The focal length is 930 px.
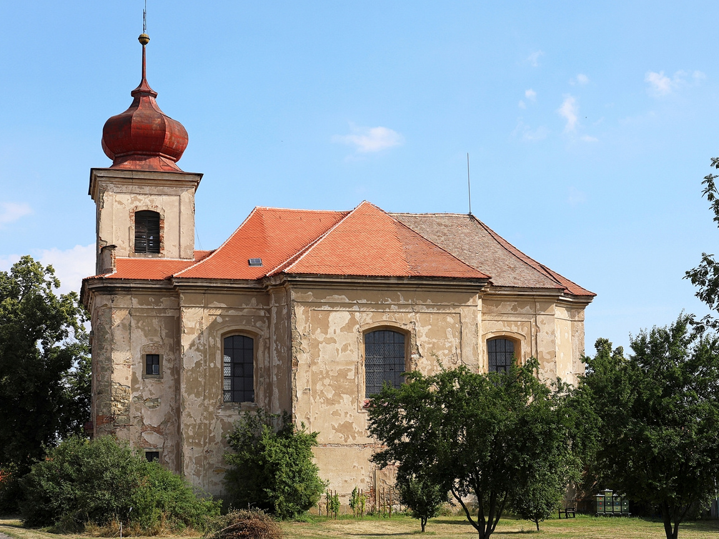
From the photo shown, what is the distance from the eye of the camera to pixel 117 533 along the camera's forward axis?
23.2m

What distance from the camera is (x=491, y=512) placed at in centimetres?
1927

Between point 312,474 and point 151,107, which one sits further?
point 151,107

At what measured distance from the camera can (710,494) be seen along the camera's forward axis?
65.0 feet

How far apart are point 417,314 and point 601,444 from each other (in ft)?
37.2

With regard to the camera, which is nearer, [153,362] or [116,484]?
[116,484]

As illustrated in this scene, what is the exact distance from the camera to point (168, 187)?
114 ft

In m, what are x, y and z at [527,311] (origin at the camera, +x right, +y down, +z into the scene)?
(5.91, 1.47, 32.70)

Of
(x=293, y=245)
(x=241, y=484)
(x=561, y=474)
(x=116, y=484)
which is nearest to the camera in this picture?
(x=561, y=474)

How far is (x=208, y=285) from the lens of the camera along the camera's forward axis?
3113 centimetres

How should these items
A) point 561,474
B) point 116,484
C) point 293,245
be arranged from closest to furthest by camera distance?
point 561,474
point 116,484
point 293,245

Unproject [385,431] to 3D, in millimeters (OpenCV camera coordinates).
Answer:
(553, 3407, 19609)

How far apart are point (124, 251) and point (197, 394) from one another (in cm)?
666

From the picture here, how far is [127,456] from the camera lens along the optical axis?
80.7 feet

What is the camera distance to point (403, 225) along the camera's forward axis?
3363 centimetres

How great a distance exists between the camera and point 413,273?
30.6m

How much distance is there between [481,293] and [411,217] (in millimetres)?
5498

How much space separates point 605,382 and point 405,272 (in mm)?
11630

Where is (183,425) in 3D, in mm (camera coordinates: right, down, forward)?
(-5682, 5057, 30254)

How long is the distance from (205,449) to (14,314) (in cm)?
1348

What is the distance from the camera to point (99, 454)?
81.0ft

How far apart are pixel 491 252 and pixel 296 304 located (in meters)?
8.62

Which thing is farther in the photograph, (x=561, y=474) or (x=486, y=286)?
(x=486, y=286)
